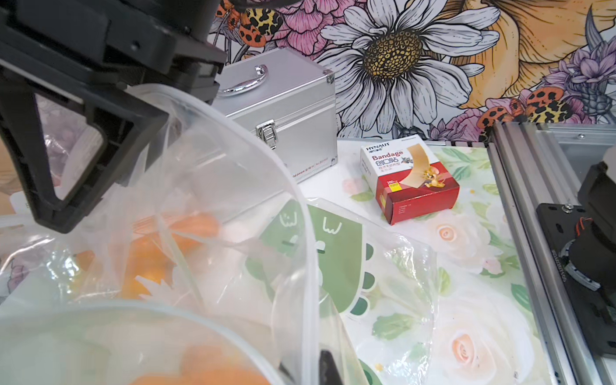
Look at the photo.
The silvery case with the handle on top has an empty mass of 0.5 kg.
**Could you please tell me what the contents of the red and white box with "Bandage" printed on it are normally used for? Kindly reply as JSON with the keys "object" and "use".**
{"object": "bandages", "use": "covering and protecting small cuts or wounds"}

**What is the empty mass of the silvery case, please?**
0.5 kg

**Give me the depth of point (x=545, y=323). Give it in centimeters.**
33.3 centimetres.

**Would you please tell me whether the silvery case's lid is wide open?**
No, the silvery case's lid is closed.

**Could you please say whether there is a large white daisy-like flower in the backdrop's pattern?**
Yes, the backdrop shows a large white daisy-like flower.

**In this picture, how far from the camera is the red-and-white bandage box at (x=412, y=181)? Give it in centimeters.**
44.6 centimetres.

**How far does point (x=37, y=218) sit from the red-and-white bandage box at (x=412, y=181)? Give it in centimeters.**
41.9 centimetres.

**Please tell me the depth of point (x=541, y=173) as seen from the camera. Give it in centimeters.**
48.9 centimetres.

